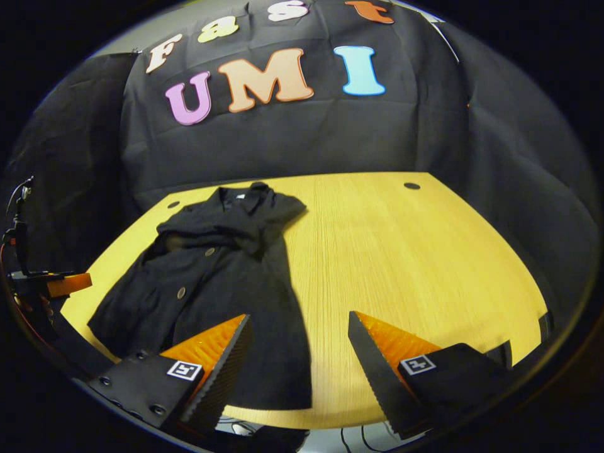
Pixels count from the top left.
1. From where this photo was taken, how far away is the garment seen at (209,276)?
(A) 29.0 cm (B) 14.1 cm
(A)
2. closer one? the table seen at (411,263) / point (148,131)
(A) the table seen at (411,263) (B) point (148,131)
(A)
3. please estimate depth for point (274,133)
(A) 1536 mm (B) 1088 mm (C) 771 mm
(C)
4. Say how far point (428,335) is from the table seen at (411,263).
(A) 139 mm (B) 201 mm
(A)
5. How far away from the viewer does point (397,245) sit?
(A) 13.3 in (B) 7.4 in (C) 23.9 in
(A)
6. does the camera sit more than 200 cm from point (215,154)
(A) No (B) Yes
(A)
